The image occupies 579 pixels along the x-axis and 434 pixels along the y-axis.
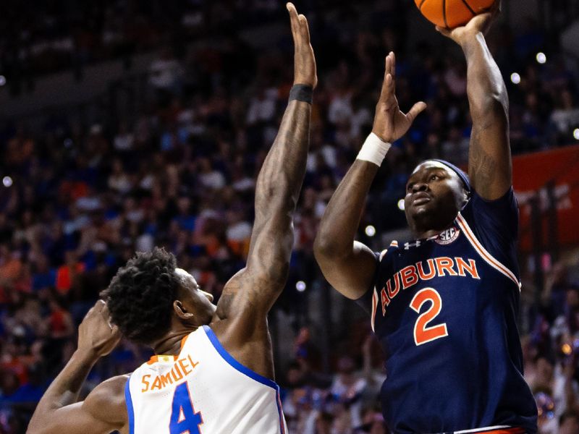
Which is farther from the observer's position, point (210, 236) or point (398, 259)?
point (210, 236)

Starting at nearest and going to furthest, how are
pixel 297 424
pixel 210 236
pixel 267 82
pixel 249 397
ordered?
pixel 249 397
pixel 297 424
pixel 210 236
pixel 267 82

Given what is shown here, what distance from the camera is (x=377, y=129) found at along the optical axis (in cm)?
735

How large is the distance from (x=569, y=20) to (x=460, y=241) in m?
18.2

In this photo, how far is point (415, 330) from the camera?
7.12 metres

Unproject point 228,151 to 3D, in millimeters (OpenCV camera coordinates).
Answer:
(-821, -879, 26562)

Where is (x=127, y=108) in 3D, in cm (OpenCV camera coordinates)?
(-274, -183, 3347)

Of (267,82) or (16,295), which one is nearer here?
(16,295)

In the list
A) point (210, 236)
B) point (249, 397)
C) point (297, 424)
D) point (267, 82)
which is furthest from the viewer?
point (267, 82)

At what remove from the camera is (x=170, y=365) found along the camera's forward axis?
6805 mm

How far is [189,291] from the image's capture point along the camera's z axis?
7.07 m

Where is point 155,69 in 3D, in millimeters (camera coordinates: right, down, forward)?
(-2166, -2389, 32094)

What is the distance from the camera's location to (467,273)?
7133mm

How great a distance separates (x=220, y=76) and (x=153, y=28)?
13.1 feet

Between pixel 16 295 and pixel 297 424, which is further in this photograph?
pixel 16 295

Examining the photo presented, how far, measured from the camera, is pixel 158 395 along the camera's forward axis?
675cm

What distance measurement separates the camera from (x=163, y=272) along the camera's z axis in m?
6.99

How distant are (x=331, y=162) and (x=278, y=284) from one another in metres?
16.8

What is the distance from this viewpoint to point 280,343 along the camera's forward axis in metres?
19.2

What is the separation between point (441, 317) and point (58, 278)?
58.8 feet

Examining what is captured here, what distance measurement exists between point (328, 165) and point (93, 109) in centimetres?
1217

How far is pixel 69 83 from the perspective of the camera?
35594 millimetres

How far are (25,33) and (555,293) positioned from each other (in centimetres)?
2212
